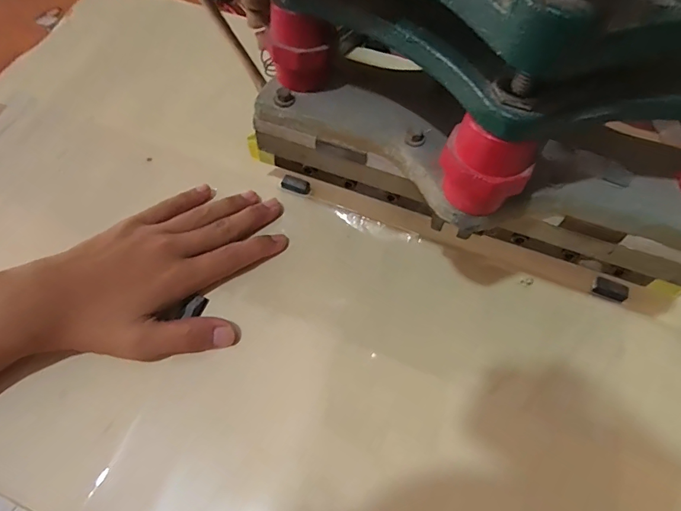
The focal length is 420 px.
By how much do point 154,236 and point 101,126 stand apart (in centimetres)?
20.7

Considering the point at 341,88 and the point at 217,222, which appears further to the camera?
the point at 217,222

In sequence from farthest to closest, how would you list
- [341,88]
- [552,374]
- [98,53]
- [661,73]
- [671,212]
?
1. [98,53]
2. [552,374]
3. [341,88]
4. [671,212]
5. [661,73]

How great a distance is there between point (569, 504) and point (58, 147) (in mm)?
480

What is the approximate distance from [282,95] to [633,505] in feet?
1.03

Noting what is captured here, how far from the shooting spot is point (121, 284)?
266 mm

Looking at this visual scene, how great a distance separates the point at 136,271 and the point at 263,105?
0.14 meters

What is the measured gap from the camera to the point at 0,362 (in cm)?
25.6

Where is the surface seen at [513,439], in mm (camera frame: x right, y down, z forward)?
(108, 115, 260)

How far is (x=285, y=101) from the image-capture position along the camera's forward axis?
0.781 feet

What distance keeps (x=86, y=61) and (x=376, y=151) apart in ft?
1.24

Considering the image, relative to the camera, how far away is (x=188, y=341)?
0.891 ft

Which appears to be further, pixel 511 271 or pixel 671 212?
pixel 511 271

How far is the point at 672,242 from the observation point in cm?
20.9

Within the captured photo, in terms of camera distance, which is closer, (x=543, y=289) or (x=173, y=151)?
(x=543, y=289)

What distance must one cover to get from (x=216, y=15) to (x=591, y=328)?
0.34 m

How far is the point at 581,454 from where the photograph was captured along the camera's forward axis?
0.26m

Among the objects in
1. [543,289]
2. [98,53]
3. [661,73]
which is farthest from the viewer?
[98,53]

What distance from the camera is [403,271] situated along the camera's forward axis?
32.2 cm

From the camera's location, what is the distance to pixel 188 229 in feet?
1.02

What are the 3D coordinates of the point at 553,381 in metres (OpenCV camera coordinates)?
(0.144, 0.085, 0.281)

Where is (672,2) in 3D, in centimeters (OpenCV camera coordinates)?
(11.2, -8.6, 14.1)

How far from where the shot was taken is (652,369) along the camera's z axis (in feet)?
0.95
